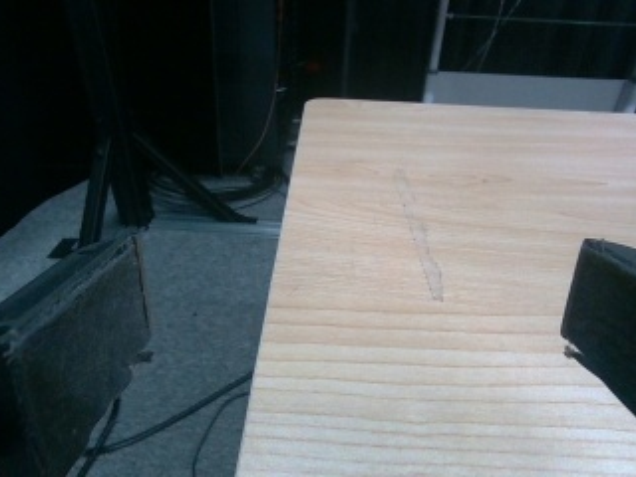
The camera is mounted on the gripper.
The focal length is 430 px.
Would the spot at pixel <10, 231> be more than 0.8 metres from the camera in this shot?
yep
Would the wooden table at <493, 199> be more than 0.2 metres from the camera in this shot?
yep
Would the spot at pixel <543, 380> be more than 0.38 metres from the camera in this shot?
nope
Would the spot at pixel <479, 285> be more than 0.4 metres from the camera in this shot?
nope
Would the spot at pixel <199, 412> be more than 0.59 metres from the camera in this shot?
yep
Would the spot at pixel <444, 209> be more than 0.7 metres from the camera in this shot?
nope
